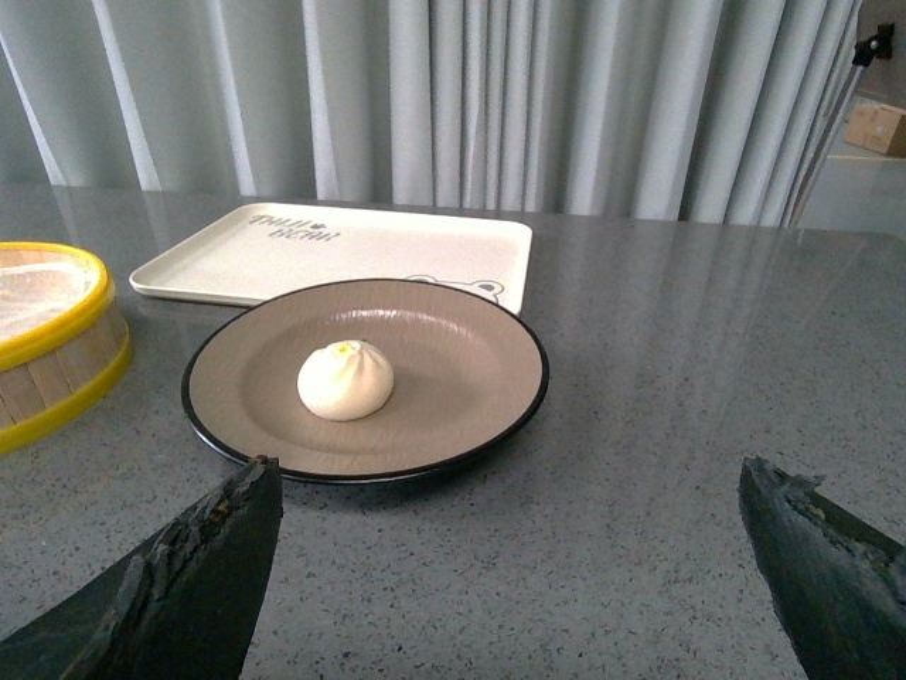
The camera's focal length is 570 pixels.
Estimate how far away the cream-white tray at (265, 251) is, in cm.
60.5
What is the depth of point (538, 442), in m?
0.357
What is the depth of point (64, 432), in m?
0.356
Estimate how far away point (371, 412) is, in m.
0.338
